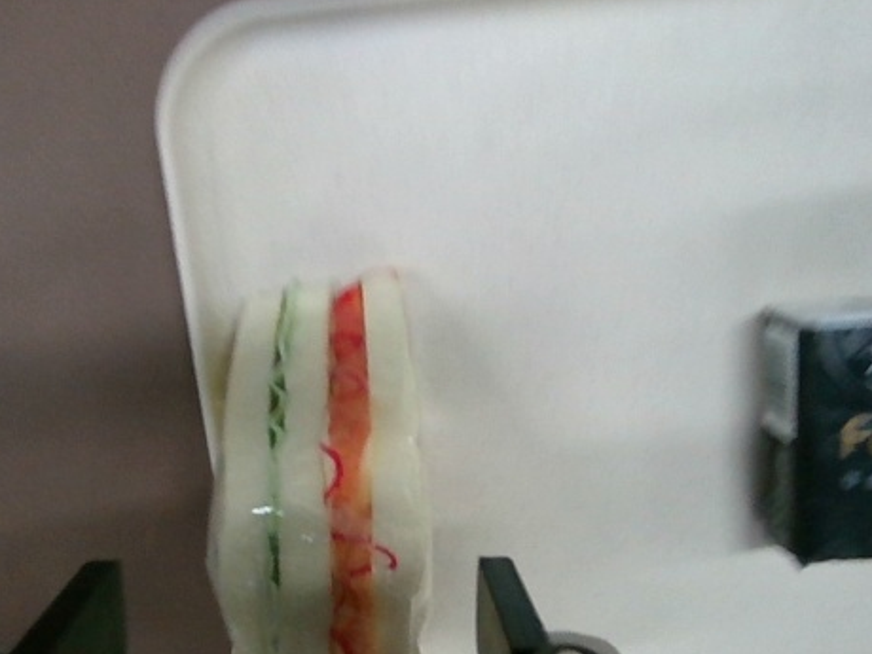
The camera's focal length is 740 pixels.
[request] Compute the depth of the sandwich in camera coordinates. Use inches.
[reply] 6 inches
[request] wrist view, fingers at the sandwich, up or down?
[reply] up
